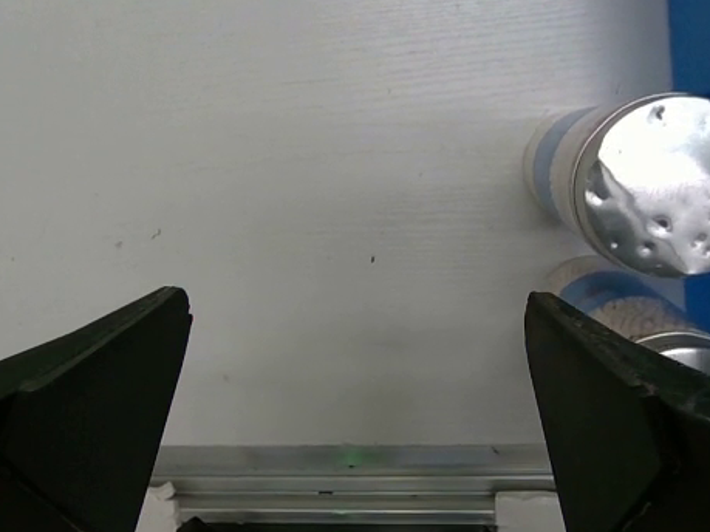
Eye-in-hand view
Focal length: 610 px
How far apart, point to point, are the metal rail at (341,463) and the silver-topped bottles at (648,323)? Roughly 0.234 meters.
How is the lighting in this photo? Rather dim, with bright glare on shiny metal.
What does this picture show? A gripper's two dark jaws are above a pale, mostly empty surface, with two metal-topped containers on the right and a metal rail along the bottom.
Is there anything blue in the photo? Yes, there is blue along the right side.
